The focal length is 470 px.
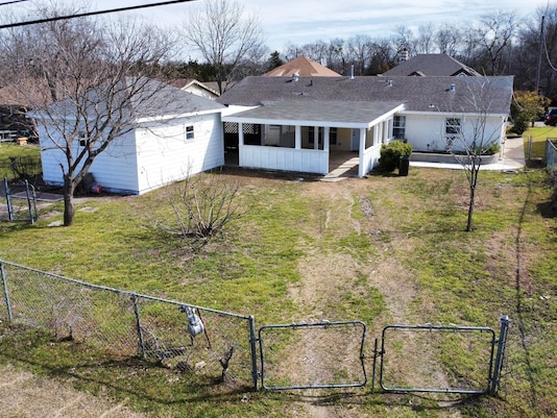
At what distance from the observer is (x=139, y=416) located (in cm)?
571

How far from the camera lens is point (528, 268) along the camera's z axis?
10129mm

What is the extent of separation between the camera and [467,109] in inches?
900

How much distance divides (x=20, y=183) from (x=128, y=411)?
15993 millimetres

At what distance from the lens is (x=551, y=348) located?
7098 mm

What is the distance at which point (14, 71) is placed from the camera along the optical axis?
64.9ft

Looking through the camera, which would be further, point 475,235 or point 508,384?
point 475,235

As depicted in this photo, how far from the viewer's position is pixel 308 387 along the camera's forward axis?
20.2ft

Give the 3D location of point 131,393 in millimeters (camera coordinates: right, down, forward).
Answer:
(-1894, 2385, 6147)

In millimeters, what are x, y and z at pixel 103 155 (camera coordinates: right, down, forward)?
(-6440, -1965, 17310)

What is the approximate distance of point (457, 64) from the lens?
44.4 metres

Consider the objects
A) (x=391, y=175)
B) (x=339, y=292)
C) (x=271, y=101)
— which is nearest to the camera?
(x=339, y=292)

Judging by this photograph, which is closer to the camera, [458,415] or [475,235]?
[458,415]

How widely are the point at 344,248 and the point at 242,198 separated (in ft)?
18.3

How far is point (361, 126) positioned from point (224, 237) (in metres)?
8.49

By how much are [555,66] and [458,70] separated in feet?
62.1

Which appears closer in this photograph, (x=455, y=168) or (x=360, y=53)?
(x=455, y=168)

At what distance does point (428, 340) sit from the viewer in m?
7.44

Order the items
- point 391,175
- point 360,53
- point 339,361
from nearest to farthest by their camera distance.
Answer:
1. point 339,361
2. point 391,175
3. point 360,53

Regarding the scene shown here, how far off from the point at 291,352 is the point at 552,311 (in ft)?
15.6

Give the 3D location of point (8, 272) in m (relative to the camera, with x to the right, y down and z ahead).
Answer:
(-5.93, 1.40, 10.42)

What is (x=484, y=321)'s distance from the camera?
7.93m

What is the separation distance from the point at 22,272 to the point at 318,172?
12.4 meters
